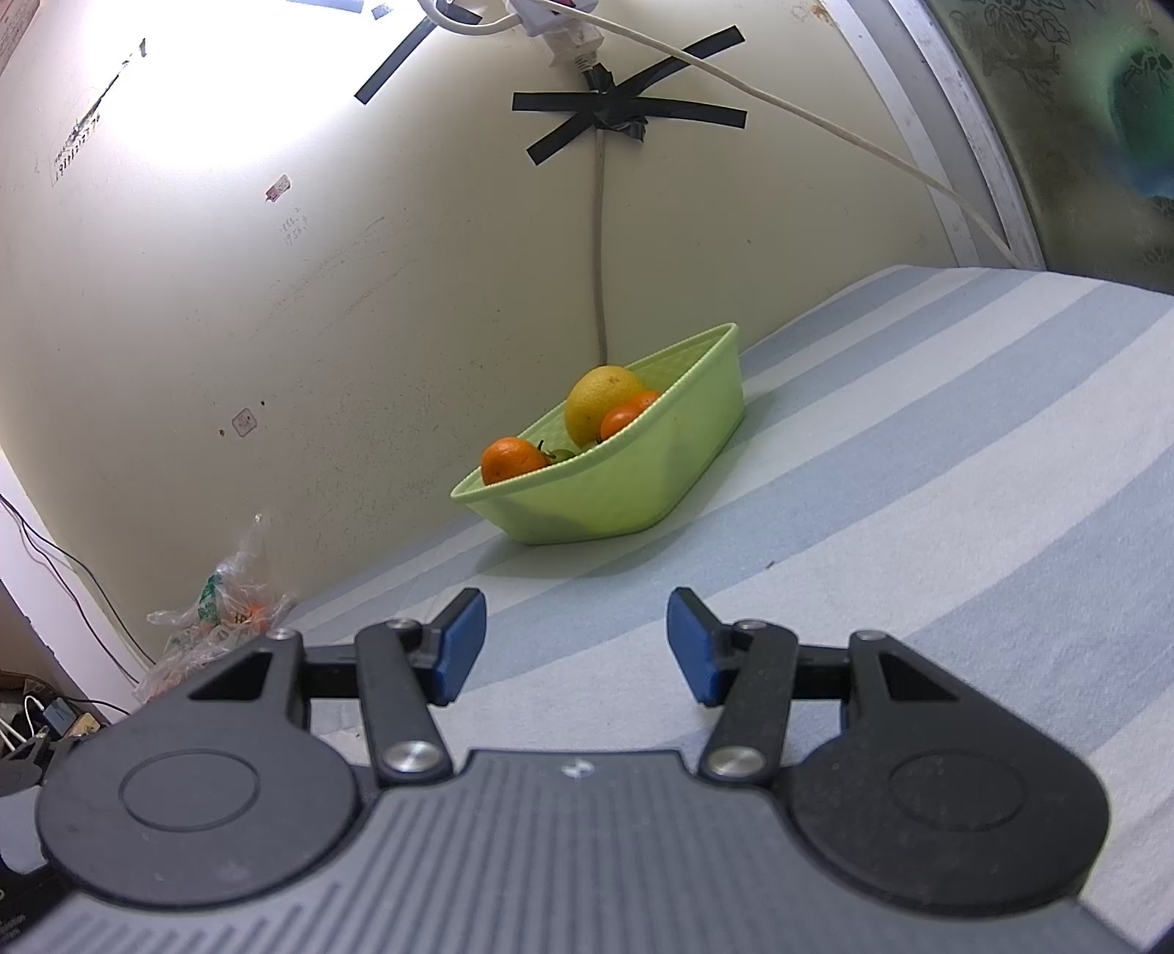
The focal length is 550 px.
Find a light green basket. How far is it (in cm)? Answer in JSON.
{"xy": [646, 478], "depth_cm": 26.6}
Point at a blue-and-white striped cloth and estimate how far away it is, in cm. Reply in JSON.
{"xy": [918, 470], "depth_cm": 18.6}
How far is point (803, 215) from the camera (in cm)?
43.5
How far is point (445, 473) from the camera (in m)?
0.554
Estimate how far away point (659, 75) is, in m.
0.392
